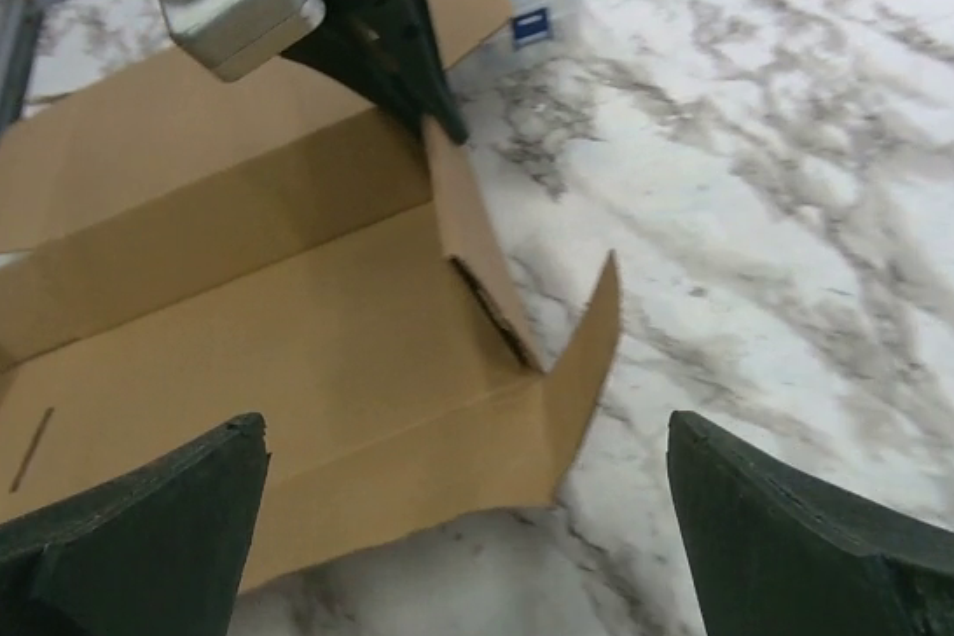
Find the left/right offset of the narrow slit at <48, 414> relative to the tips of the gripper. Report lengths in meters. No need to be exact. 0.24 m to the left.
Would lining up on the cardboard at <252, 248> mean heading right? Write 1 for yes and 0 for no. 0
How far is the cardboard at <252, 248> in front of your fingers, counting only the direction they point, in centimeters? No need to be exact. 22 cm.
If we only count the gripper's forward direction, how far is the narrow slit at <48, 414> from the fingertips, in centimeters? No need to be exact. 13 cm.
